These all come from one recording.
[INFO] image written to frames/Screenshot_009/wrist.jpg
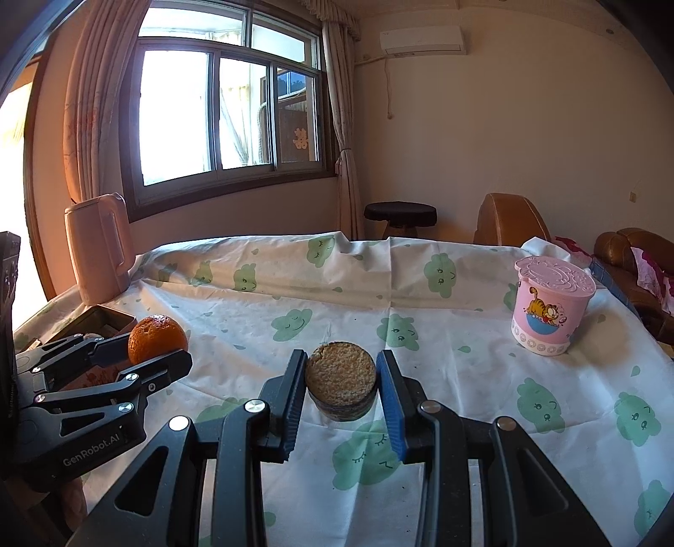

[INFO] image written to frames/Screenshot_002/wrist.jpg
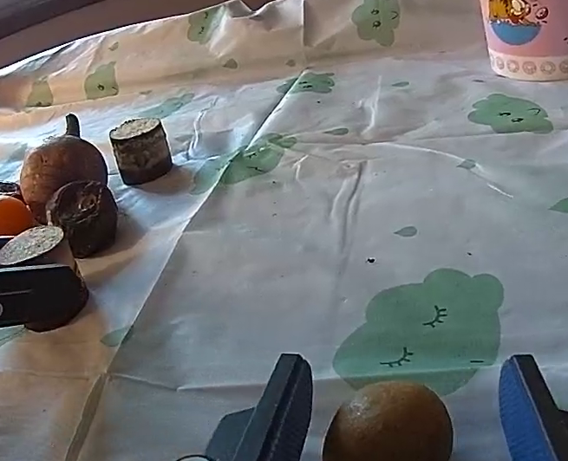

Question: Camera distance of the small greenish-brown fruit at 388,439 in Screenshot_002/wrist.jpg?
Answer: Estimated at 0.098 m.

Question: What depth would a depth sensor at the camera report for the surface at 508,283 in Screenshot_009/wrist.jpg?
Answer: About 0.301 m.

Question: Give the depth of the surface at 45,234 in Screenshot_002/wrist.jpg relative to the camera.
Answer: 0.201 m from the camera.

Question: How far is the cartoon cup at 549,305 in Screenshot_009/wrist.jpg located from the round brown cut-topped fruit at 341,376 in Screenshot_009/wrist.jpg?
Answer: It's about 0.221 m.

